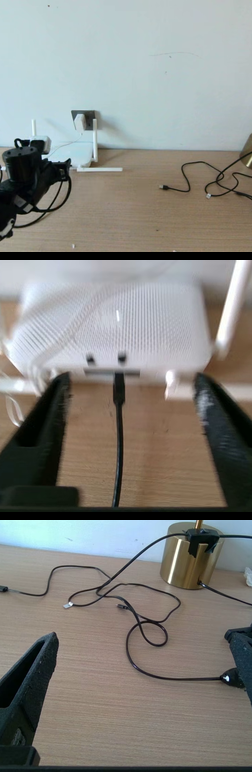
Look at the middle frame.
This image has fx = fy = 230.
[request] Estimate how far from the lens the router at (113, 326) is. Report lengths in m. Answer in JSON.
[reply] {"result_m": 0.223}
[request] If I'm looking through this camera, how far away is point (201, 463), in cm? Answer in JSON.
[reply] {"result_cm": 19.9}
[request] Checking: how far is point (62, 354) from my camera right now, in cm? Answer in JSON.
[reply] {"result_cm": 20.4}
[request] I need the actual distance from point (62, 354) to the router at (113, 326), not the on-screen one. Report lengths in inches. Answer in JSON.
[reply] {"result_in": 2.3}
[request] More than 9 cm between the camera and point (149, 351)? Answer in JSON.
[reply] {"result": true}
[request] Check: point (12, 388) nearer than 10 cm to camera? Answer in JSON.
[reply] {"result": false}
